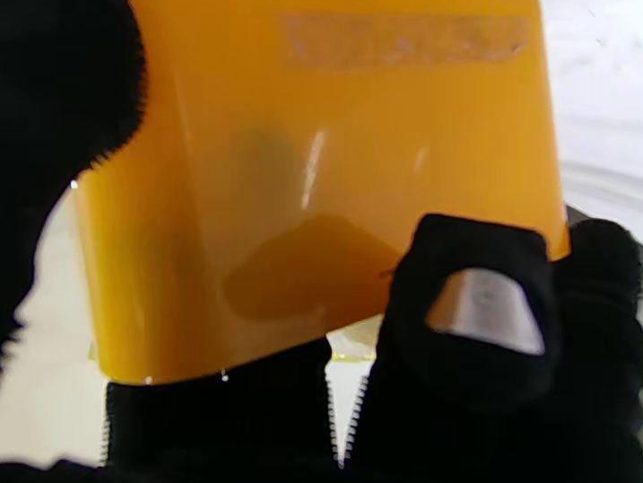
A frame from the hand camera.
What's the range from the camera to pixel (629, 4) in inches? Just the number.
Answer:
9
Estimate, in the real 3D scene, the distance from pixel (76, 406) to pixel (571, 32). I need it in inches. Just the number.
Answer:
26
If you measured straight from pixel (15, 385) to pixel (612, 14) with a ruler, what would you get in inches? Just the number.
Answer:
30
